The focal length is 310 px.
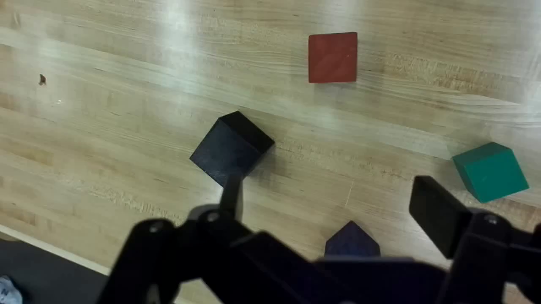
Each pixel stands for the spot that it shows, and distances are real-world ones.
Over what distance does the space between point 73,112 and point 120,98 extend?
0.094 metres

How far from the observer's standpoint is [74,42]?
0.455m

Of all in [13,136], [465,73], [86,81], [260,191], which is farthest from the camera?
[13,136]

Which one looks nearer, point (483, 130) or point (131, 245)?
point (131, 245)

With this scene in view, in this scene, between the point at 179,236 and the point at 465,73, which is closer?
the point at 179,236

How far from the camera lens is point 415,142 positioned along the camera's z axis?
1.215 ft

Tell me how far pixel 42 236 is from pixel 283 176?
0.485 meters

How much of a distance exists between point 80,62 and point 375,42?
416 mm

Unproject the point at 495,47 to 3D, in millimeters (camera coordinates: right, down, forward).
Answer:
(237, -110, 328)

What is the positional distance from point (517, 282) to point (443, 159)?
10.98 inches

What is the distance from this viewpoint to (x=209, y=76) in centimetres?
41.5

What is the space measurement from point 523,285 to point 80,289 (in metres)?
0.691

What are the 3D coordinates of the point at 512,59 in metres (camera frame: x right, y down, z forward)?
(0.255, -0.098, 0.327)

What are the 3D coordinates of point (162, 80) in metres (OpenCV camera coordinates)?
(-0.151, -0.100, 0.434)

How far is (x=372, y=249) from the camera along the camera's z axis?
1.264 ft

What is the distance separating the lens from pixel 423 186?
0.148 m

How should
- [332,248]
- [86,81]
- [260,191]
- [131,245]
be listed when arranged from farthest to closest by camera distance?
[86,81] → [260,191] → [332,248] → [131,245]

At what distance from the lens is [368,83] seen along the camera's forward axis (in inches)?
14.47

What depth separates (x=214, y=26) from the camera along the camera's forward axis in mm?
397

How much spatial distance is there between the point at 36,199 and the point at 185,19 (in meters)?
0.431

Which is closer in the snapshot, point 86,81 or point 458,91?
point 458,91

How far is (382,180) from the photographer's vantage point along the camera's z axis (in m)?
0.391

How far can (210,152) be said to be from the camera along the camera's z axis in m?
0.365
